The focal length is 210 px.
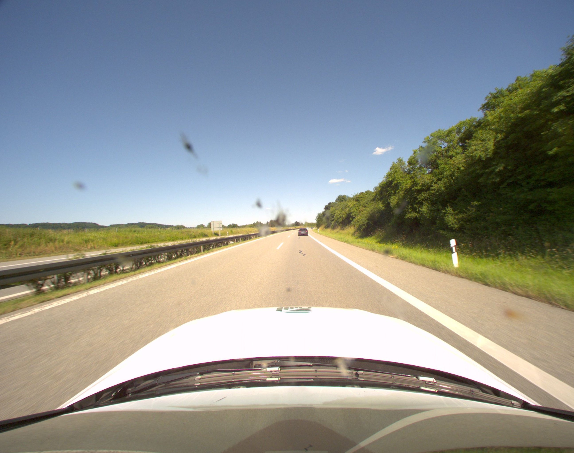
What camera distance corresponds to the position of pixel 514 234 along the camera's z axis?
896 centimetres

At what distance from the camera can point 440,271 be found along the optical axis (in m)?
7.15

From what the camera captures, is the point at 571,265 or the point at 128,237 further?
the point at 128,237

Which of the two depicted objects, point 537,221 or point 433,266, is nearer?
point 433,266

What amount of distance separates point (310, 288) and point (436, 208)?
11052 mm

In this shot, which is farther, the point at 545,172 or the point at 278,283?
the point at 545,172

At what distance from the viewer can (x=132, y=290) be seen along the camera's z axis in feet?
17.5

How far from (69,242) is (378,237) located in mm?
32888

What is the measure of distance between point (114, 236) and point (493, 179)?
125 feet

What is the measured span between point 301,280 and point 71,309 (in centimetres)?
495

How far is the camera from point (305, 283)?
5.91m

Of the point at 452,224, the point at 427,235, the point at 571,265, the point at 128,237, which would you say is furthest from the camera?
the point at 128,237

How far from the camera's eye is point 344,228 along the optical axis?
45.6m

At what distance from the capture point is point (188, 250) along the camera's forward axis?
12456 mm

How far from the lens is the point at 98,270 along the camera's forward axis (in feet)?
23.6

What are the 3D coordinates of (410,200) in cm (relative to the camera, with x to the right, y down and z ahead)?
(829, -173, 1491)

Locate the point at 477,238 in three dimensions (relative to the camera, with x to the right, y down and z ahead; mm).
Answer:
(9259, 643, 10690)

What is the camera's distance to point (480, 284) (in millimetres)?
5507

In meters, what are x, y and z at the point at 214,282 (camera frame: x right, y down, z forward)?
(-2.17, 1.59, 6.08)

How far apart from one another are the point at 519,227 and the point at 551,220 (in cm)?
103

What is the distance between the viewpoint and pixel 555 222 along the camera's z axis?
798cm

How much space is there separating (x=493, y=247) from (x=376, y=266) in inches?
239

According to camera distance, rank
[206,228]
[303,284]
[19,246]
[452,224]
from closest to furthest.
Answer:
[303,284]
[452,224]
[19,246]
[206,228]
